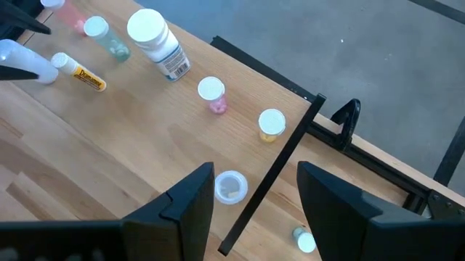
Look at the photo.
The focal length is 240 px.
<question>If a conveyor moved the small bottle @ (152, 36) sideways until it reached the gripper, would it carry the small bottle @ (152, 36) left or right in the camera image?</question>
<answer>right</answer>
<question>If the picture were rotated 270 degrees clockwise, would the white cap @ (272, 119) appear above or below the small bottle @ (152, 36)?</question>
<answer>above</answer>
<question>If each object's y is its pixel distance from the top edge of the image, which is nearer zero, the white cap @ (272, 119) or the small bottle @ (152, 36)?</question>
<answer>the small bottle</answer>
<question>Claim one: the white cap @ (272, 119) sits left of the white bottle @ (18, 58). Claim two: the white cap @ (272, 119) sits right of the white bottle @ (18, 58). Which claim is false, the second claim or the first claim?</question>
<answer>the first claim</answer>
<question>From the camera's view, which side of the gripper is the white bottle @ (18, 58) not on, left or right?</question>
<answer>right</answer>
